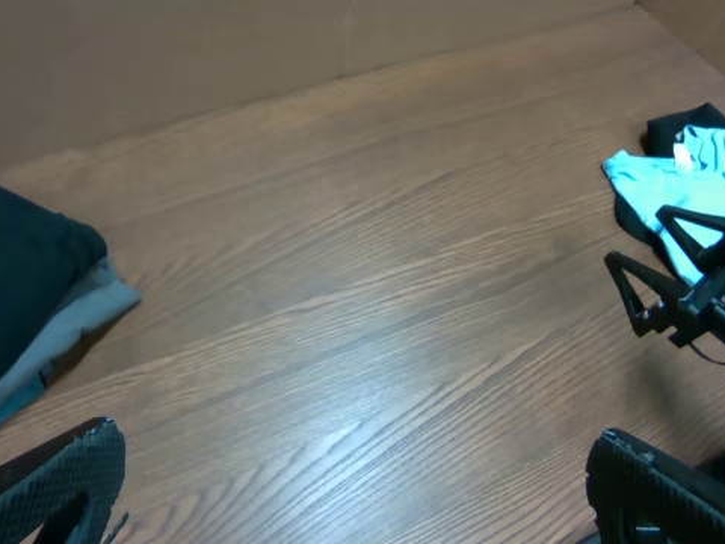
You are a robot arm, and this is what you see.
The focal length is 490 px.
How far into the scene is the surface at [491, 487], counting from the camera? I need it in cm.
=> Approximately 52.7 centimeters.
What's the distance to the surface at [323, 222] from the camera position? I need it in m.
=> About 0.684 meters from the camera.
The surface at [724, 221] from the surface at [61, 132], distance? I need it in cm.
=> It's about 81.6 centimeters.
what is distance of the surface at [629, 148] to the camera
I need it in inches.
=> Close to 31.6 inches.
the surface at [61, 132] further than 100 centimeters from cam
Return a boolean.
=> false
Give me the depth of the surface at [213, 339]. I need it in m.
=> Its depth is about 0.588 meters.
